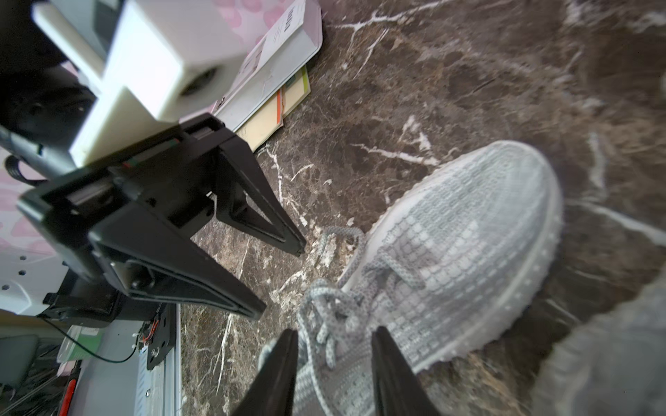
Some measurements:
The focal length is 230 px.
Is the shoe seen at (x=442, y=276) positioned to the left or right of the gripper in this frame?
Right
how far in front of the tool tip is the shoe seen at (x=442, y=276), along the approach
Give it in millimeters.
32 mm
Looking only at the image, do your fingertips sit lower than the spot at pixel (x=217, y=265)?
Yes
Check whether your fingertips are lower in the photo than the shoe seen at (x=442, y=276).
Yes
